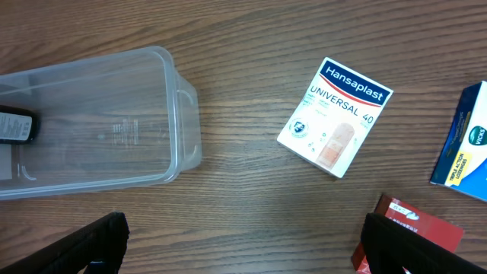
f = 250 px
(1) Would someone who claims the container located at (112,102) lies left of the image centre be mistaken?
Solution: No.
(2) I want a half-size crop that includes the container located at (112,102). Which half do I discard, left or right?
Solution: Right.
